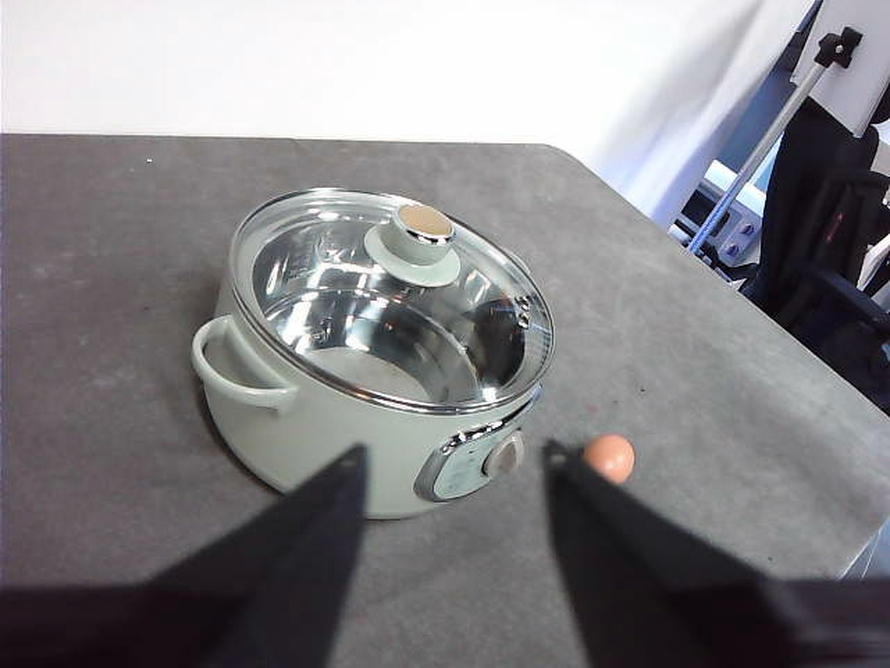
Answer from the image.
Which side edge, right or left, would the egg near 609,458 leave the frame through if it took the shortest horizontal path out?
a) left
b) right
b
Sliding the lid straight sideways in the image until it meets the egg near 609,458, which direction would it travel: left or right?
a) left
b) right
b
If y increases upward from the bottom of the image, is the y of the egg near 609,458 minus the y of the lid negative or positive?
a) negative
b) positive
a
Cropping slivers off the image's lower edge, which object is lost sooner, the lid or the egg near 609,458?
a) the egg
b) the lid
a
